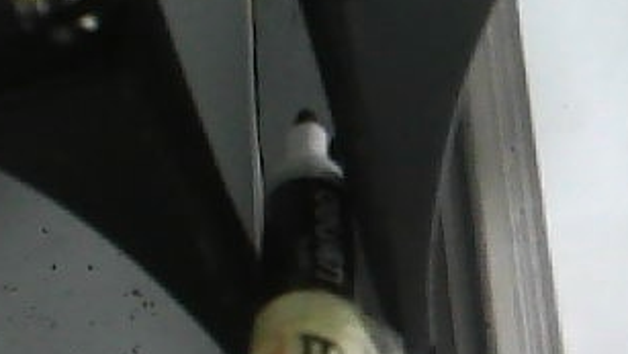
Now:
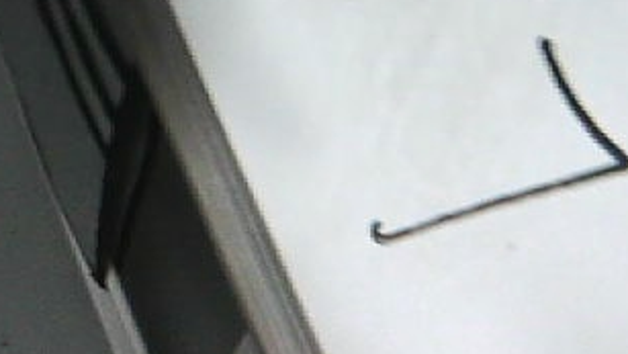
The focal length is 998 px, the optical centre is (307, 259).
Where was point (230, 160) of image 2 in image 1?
[543, 237]
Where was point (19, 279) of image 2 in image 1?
hidden
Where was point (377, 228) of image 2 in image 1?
out of view
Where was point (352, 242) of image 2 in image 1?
out of view
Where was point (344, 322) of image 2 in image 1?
out of view
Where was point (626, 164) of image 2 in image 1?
out of view
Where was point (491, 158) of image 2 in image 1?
out of view
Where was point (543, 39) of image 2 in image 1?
out of view
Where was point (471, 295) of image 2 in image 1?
out of view
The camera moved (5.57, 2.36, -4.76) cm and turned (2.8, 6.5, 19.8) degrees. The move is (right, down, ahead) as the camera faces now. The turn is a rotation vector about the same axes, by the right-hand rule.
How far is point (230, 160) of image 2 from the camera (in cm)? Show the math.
Same point in image 1: (543, 237)
Lens distortion: small
Without the rotation = (543, 237) rotated by (-2.8, -6.5, -19.8) degrees = (415, 227)
Disparity in x = 415 - 230 = 185 px
Pixels from centre = 415 - 307 = 108 px
Depth = (focal length · move right - pixels from centre · move ahead) / disparity = (998 · 5.57 - 108 · (-4.76)) / 185 = (5558.86 - (-514.08)) / 185 = 6072.94 / 185 = 32.8 cm
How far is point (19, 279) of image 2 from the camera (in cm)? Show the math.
Same point in image 1: hidden, so can't triangulate
Depth by eye ≈ 115.6 cm
